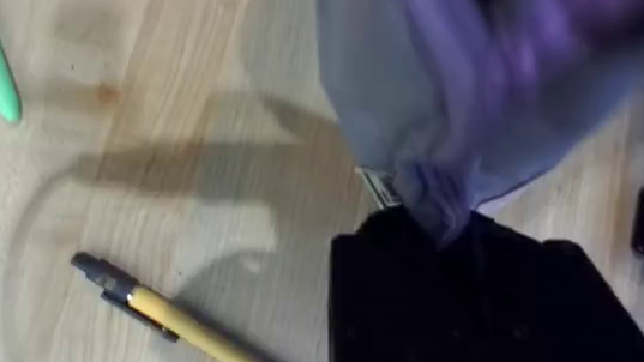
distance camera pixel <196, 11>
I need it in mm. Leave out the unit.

237

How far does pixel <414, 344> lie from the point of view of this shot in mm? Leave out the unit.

117

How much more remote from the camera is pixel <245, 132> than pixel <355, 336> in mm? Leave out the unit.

114

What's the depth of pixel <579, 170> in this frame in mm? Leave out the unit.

275

